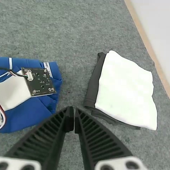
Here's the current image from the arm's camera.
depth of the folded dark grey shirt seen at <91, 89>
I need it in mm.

367 mm

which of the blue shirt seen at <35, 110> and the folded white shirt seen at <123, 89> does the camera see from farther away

the folded white shirt

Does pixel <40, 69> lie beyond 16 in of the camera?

no

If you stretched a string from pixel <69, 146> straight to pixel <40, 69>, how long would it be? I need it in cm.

17.6 cm

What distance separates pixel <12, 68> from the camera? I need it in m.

0.310 m

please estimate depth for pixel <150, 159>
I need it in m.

0.375 m

